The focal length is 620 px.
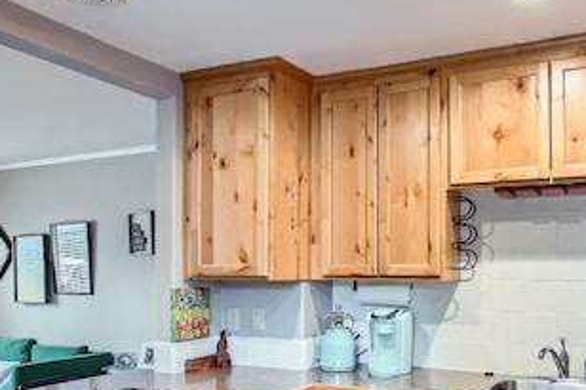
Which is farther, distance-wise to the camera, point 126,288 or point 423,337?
point 126,288

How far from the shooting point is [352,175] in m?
3.00

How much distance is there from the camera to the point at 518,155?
2.60 meters

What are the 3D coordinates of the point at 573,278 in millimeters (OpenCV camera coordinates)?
(1253, 374, 2682)

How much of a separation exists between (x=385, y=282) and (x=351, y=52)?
1.12 metres

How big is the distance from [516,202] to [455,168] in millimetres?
372

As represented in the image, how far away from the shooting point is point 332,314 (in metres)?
3.16

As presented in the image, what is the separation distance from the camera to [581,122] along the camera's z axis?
2.48m

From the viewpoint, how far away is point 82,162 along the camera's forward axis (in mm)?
5850

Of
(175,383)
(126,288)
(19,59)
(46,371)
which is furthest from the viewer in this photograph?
(126,288)

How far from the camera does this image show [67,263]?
229 inches

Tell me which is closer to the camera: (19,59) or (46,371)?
(19,59)

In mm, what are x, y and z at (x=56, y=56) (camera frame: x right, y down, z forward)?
(-903, -519, 2528)

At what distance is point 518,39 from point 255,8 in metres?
1.08

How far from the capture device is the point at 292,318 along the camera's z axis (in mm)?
3058

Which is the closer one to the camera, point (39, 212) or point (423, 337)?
point (423, 337)

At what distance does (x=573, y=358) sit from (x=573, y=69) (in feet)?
4.04

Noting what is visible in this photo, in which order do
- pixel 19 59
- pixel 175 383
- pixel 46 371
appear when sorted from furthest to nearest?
pixel 46 371
pixel 19 59
pixel 175 383

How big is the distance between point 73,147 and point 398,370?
3786 millimetres

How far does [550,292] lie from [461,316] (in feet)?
1.40

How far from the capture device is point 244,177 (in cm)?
292

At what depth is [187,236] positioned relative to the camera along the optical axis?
10.1 ft

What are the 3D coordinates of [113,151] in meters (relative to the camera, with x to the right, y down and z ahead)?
(-1.56, -0.36, 5.63)
